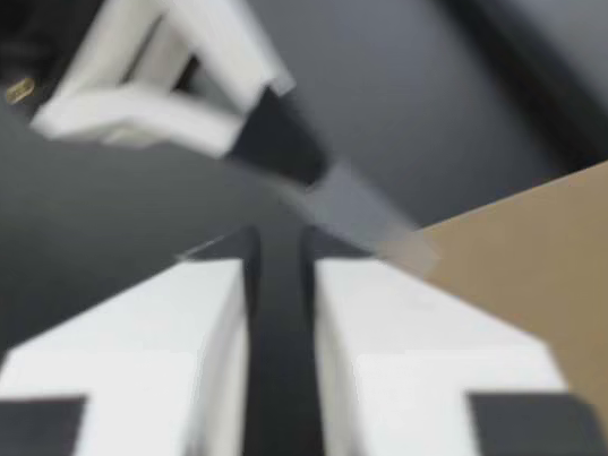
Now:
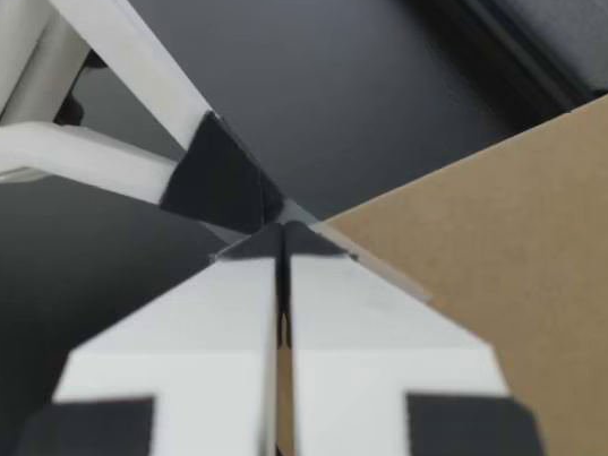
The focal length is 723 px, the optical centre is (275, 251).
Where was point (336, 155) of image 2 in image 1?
[419, 196]
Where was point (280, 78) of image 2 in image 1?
[374, 133]
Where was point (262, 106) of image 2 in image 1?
[359, 155]
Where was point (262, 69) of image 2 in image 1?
[360, 125]
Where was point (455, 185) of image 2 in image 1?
[513, 213]
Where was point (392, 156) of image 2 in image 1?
[465, 199]
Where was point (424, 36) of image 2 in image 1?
[495, 103]
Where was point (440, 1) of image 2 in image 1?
[510, 74]
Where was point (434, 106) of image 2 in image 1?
[501, 160]
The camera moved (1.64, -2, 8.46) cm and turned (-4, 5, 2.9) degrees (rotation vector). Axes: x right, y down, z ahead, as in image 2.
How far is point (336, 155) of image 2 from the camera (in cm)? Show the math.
Match in image 1: (419, 196)
Lens distortion: small
Corrected for the turn = (419, 196) rotated by (4, -5, -2.9) degrees = (351, 140)
Disparity in x = 351 - 336 = 15 px
Pixels from centre = 351 - 275 = 76 px
Depth = (focal length * move right - pixels from centre * move ahead) / disparity = (723 * 1.64 - 76 * 8.46) / 15 = (1185.72 - 642.96) / 15 = 542.76 / 15 = 36.2 cm
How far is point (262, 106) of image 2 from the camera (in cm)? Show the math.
Match in image 1: (359, 155)
Lens distortion: small
Corrected for the turn = (359, 155) rotated by (4, -5, -2.9) degrees = (290, 101)
Disparity in x = 290 - 262 = 28 px
Pixels from centre = 290 - 275 = 15 px
Depth = (focal length * move right - pixels from centre * move ahead) / disparity = (723 * 1.64 - 15 * 8.46) / 28 = (1185.72 - 126.9) / 28 = 1058.82 / 28 = 37.8 cm
